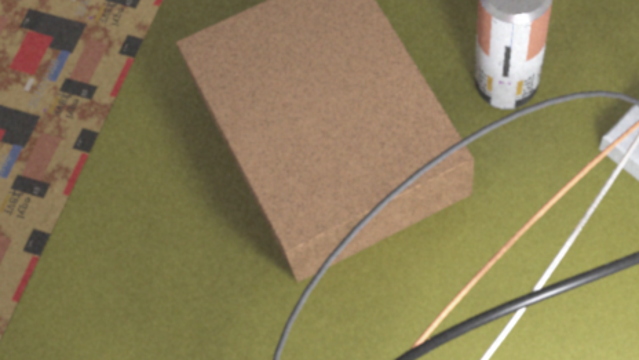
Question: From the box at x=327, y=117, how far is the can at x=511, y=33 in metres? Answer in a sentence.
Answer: The box at x=327, y=117 and the can at x=511, y=33 sit about 0.151 m from each other.

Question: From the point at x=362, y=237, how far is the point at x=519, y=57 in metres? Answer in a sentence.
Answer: Taking depth into account, the point at x=362, y=237 and the point at x=519, y=57 are 0.180 m apart.

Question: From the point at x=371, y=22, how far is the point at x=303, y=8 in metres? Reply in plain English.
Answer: Straight-line distance, the point at x=371, y=22 to the point at x=303, y=8: 0.055 m.

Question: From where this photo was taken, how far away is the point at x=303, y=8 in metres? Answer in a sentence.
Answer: The depth at the point at x=303, y=8 is 0.828 m.

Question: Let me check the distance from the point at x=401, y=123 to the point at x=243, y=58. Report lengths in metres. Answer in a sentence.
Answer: The point at x=243, y=58 lies at a distance from the point at x=401, y=123 of about 0.136 m.

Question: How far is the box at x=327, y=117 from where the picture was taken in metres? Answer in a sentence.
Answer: From where the picture was taken, the box at x=327, y=117 is about 0.785 m away.

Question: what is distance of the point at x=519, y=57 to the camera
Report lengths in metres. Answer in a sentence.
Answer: The point at x=519, y=57 appears at a camera distance of 0.768 m.

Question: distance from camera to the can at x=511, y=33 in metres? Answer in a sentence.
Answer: From where the picture was taken, the can at x=511, y=33 is about 0.740 m away.

